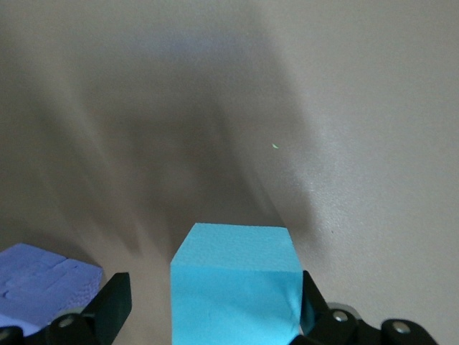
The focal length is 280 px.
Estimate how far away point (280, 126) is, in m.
0.165
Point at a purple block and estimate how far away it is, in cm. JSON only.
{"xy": [44, 283], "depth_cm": 16.1}
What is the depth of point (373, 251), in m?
0.172
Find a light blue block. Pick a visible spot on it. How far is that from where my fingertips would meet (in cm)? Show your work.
Where the fingertips would meet: pixel (212, 274), depth ≈ 16.4 cm
Light blue block: pixel (237, 274), depth ≈ 11.9 cm
Ahead = object depth − fingertip depth = 11.9 − 16.4 = -4.5 cm
Right of the fingertips ≈ 1.3 cm
Down from the fingertips ≈ -1.6 cm
Straight-line distance = √(ahead² + right² + down²) = √((-4.5)² + 1.3² + (-1.6)²) = 4.9 cm
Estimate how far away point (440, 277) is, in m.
0.171
